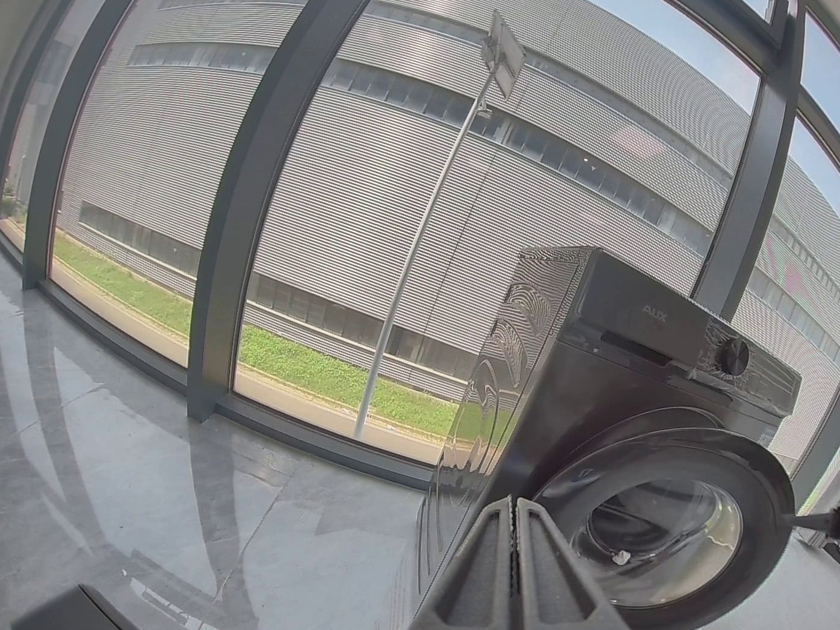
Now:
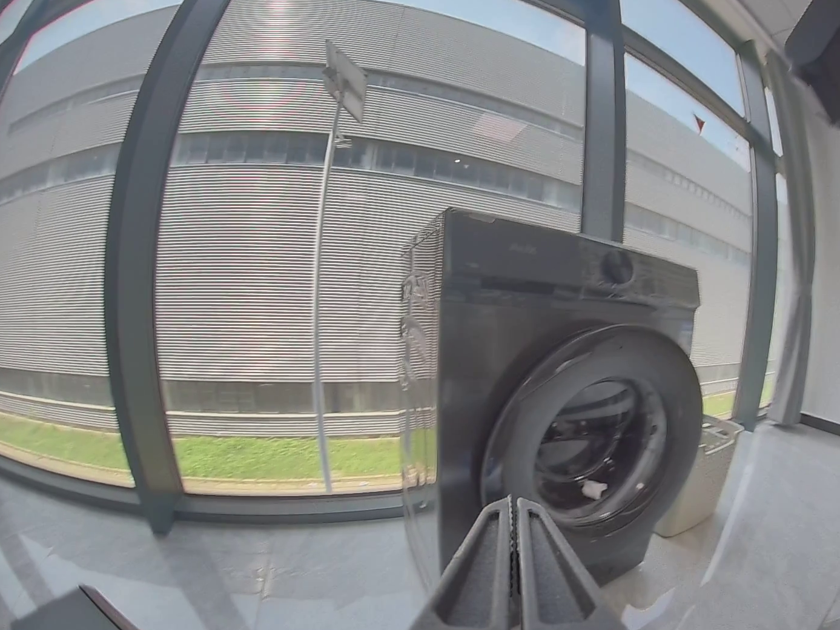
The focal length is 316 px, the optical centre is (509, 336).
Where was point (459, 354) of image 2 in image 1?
[554, 395]
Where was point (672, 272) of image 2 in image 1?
[778, 374]
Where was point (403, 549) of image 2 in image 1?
[412, 521]
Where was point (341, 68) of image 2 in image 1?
[502, 41]
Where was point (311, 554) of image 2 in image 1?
[327, 493]
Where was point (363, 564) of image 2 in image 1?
[371, 522]
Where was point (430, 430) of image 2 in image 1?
[495, 450]
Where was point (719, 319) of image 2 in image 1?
[793, 417]
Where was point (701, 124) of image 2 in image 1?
out of view
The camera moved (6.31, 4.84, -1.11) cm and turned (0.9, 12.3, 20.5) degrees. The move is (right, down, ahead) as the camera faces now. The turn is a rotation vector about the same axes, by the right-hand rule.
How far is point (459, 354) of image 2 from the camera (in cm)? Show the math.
Match in image 1: (554, 395)
Lens distortion: small
Without the rotation = (554, 395) rotated by (-0.9, -12.3, -20.5) degrees = (506, 392)
Disparity in x = 506 − 459 = 47 px
Pixels from centre = 506 − 509 = -3 px
Depth = (focal length × move right − pixels from centre × move ahead) / disparity = (316 × 6.31 − (-3) × (-1.11)) / 47 = (1993.96 − 3.33) / 47 = 1990.63 / 47 = 42.4 cm
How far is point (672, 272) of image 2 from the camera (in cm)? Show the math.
Match in image 1: (778, 374)
Lens distortion: too large to triangulate
Depth ≈ 60.4 cm
